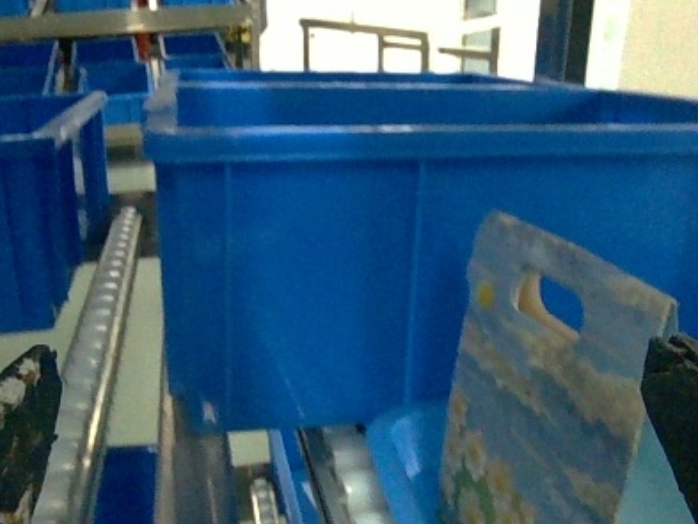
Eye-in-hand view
Query: To point the jaws dead-on at the flower gift bag located at (567, 517), how much should they move horizontally and vertically in the end effector's frame?
A) left by 8.6 cm, then up by 15.0 cm
B) right by 8.6 cm, then up by 15.0 cm
C) right by 8.6 cm, then down by 15.0 cm
D) left by 8.6 cm, then down by 15.0 cm
Result: C
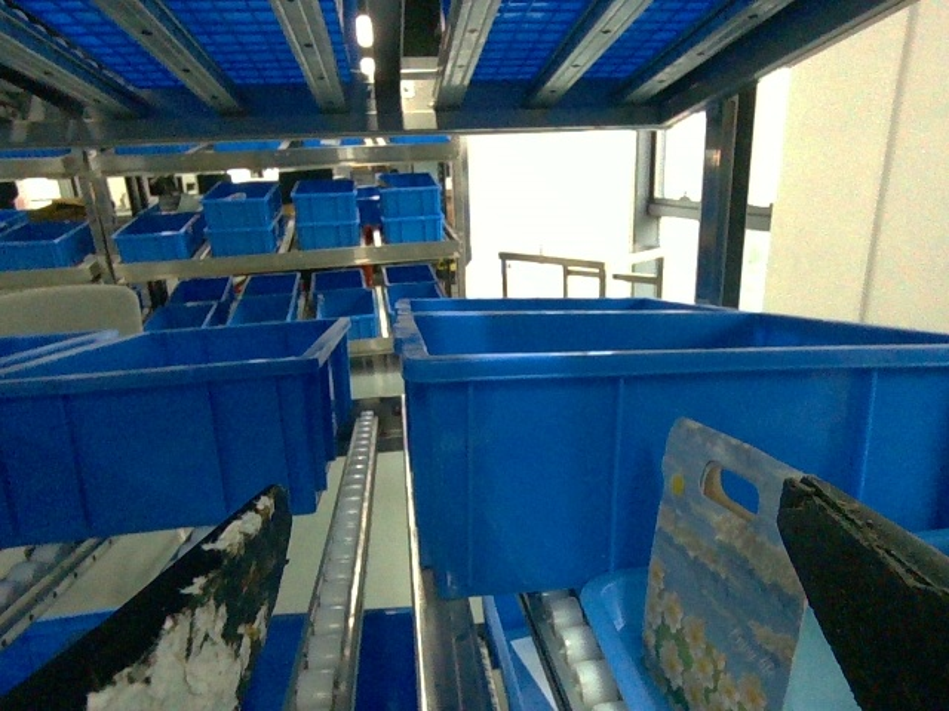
Query: To point the jaws dead-on at the flower gift bag located at (722, 596), how much should they move horizontally and vertically in the end effector's frame?
A) left by 10.6 cm, then down by 17.3 cm
B) left by 10.6 cm, then up by 17.3 cm
C) right by 10.6 cm, then up by 17.3 cm
D) right by 10.6 cm, then down by 17.3 cm
Result: D
